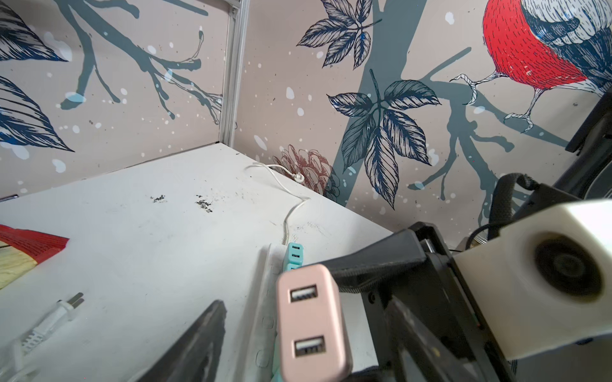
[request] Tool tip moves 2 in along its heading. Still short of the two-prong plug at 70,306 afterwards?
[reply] yes
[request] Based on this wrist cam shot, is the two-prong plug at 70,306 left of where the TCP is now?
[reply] yes
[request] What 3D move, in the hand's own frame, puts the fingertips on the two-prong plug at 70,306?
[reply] 10.7 in left; 5.6 in down; 4.2 in forward
